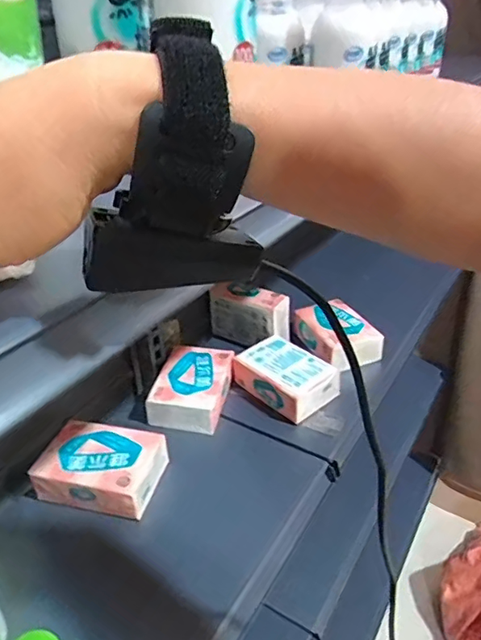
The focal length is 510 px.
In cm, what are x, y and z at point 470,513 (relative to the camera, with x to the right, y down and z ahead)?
(69.9, 58.9, 156.3)

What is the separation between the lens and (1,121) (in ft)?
0.503

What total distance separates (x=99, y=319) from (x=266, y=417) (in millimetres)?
521

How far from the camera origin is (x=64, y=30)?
44.4 cm

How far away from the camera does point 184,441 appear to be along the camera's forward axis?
0.713m

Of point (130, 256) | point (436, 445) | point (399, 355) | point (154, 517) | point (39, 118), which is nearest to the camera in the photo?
point (39, 118)

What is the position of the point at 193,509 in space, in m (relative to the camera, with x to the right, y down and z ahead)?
(-0.066, 0.263, 0.715)

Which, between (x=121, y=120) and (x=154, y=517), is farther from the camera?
(x=154, y=517)

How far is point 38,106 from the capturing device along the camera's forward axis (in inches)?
6.00

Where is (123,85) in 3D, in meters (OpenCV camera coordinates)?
(-0.035, -0.070, 0.153)

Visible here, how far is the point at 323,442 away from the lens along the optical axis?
2.250ft

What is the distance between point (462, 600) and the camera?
124.5 centimetres

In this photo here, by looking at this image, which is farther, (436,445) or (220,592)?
(436,445)

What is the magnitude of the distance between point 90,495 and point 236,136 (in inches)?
20.39

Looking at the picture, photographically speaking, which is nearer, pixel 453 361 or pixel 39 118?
pixel 39 118

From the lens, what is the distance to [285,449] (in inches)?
26.78

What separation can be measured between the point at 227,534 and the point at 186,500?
2.88 inches

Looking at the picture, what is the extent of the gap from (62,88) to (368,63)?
38.0 centimetres

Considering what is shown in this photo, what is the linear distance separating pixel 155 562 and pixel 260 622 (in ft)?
1.030

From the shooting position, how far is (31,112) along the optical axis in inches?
6.01

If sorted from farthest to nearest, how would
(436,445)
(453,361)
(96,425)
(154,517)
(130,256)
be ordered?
1. (436,445)
2. (453,361)
3. (154,517)
4. (96,425)
5. (130,256)

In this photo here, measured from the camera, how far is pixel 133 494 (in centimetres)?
56.9

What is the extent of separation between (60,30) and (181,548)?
630 mm
